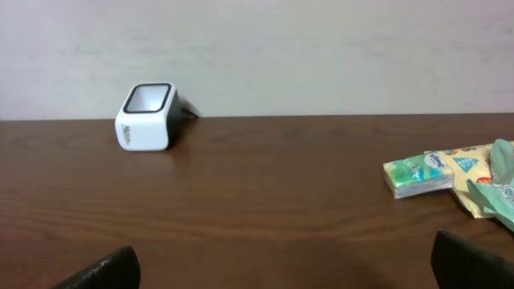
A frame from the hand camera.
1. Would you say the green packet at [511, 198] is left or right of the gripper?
Right.
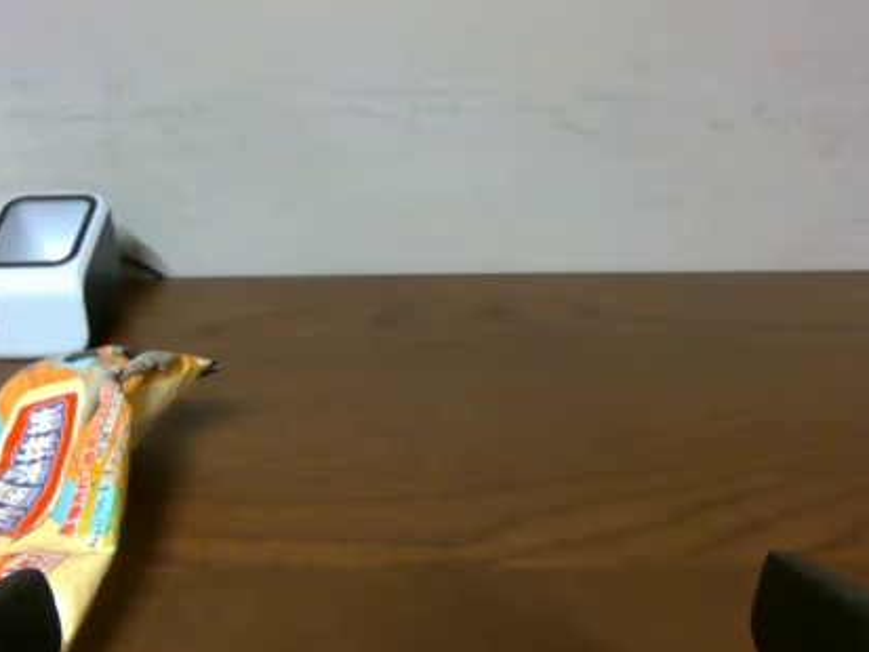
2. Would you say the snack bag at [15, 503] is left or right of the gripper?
Left.
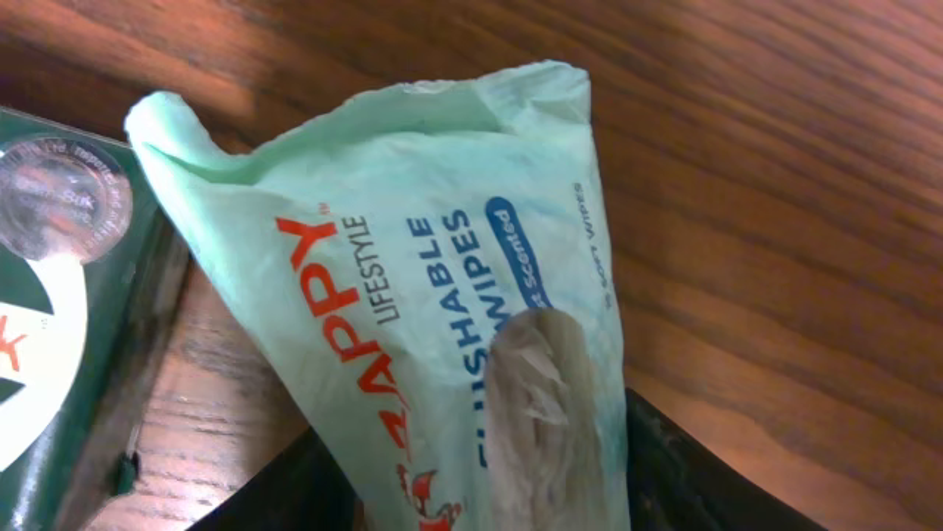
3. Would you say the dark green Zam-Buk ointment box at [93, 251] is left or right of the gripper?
Left.
